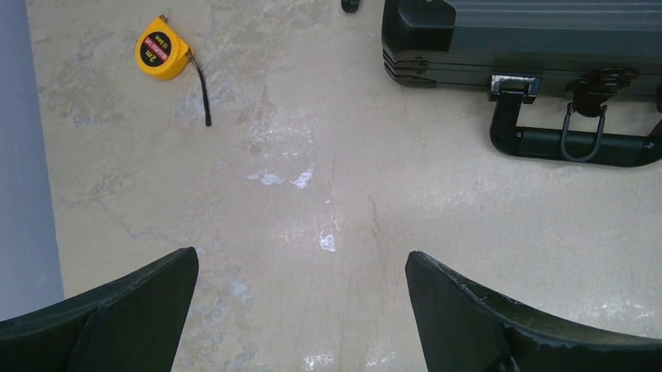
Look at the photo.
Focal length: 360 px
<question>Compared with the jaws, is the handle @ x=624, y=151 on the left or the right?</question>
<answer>right</answer>
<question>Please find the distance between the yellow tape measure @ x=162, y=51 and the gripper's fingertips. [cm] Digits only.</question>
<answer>34.4</answer>
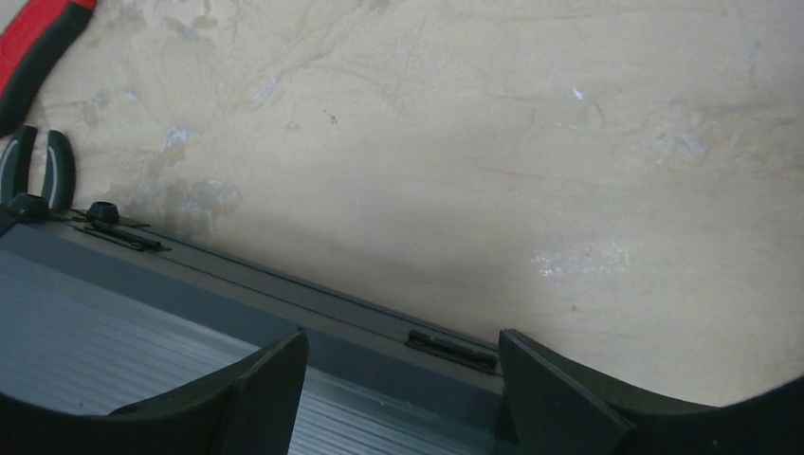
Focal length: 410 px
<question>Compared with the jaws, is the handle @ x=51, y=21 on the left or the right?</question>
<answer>left</answer>
